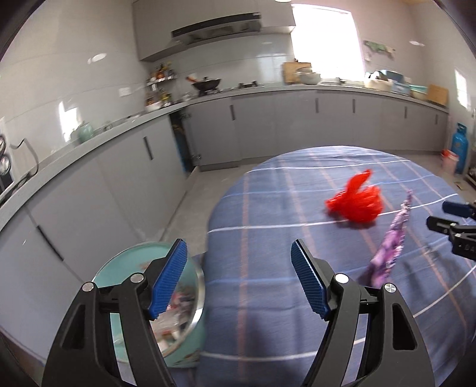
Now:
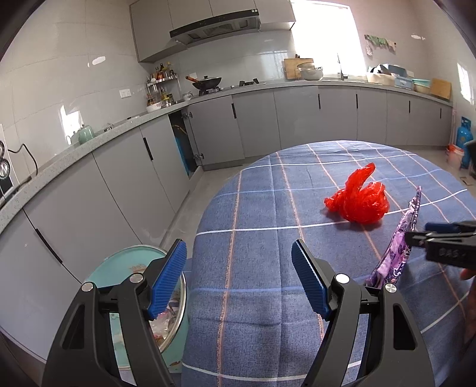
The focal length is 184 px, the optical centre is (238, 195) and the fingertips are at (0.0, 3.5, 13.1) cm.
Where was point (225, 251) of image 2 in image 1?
[238, 246]
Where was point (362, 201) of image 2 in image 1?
[359, 202]
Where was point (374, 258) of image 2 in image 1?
[370, 253]
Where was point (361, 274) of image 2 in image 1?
[358, 266]
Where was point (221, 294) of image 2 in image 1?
[238, 284]
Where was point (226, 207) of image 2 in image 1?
[235, 206]
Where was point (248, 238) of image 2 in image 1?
[258, 234]
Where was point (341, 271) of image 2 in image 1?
[340, 270]
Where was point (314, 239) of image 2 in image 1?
[316, 236]
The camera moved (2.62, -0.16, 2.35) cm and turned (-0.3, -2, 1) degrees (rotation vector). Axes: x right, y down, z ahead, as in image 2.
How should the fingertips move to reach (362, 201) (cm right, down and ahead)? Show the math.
In image 1: (359, 202)
Lens distortion: too large to triangulate
Estimated depth ~ 19.4 cm
Right of the camera ~ 15.7 cm
Down from the camera ~ 0.7 cm
Offset = (right, down, depth) - fingertips = (15.7, 0.7, 19.4) - (0.0, 3.5, 13.1) = (15.7, -2.8, 6.3) cm
Between the fingers? no
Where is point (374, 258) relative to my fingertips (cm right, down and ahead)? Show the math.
In image 1: (370, 253)
Lens distortion: too large to triangulate
Estimated depth ~ 16.5 cm
Right of the camera ~ 16.3 cm
Down from the camera ~ 7.5 cm
Offset = (right, down, depth) - fingertips = (16.3, 7.5, 16.5) - (0.0, 3.5, 13.1) = (16.3, 4.0, 3.4) cm
Between the fingers? no
